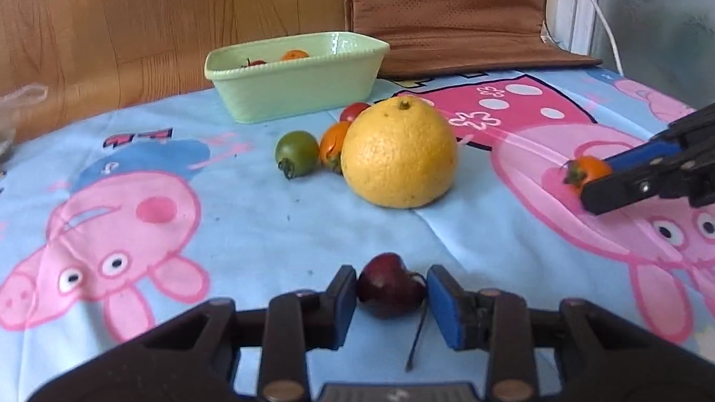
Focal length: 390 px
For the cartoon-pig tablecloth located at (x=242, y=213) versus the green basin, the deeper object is the green basin.
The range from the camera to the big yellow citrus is 7.7 in.
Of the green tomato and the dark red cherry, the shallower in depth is the dark red cherry.
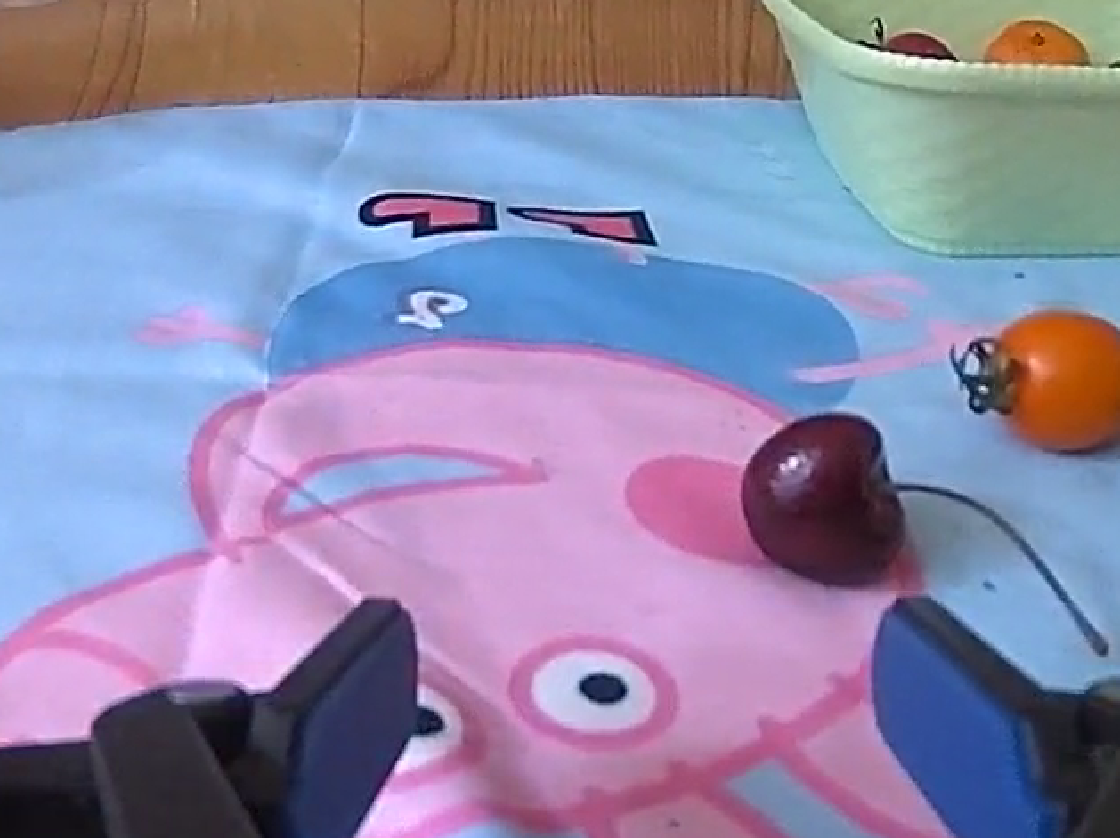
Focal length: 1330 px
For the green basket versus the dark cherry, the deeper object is the green basket.
